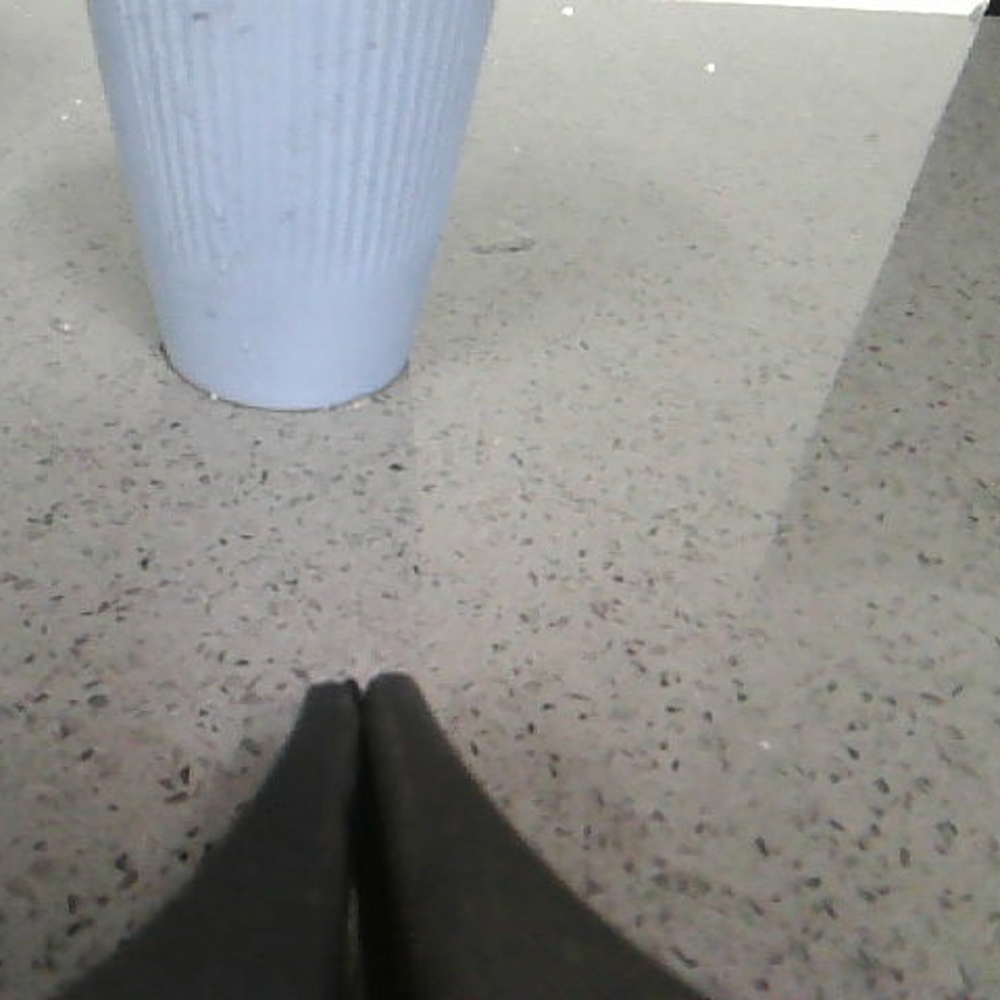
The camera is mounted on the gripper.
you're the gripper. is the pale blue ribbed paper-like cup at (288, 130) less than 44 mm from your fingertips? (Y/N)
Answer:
N.
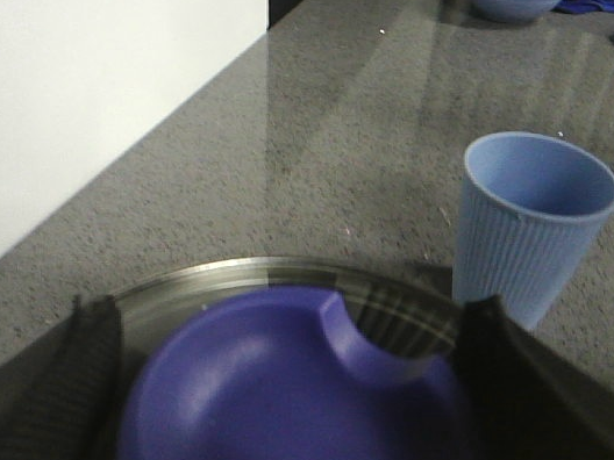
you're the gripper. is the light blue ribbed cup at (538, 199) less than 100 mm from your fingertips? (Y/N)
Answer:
N.
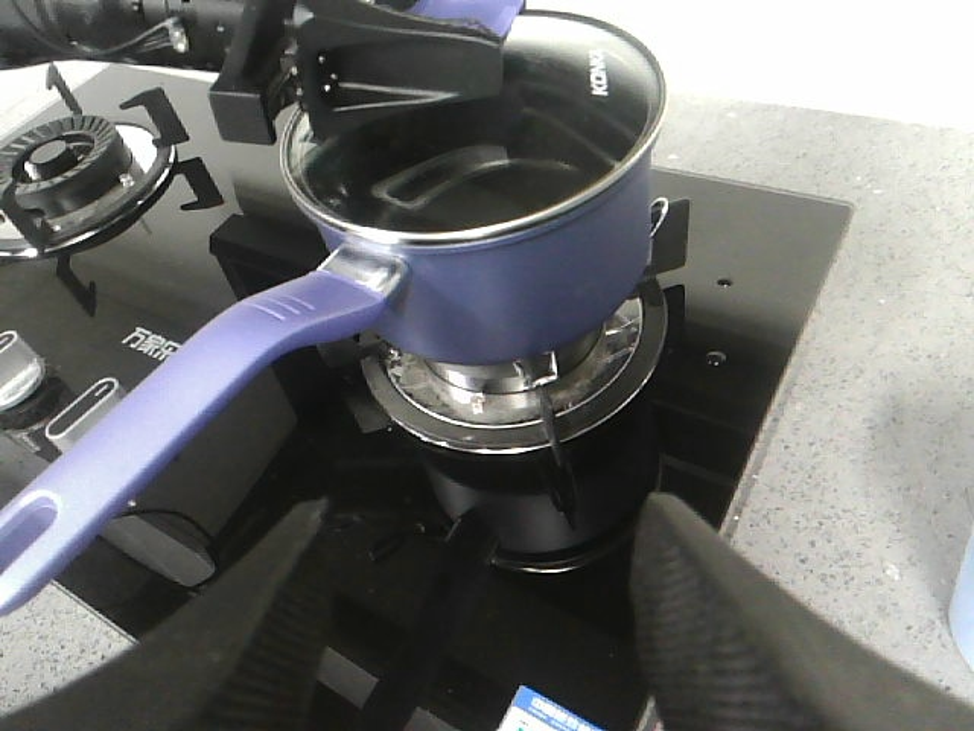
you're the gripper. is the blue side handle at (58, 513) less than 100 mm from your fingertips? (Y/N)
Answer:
N.
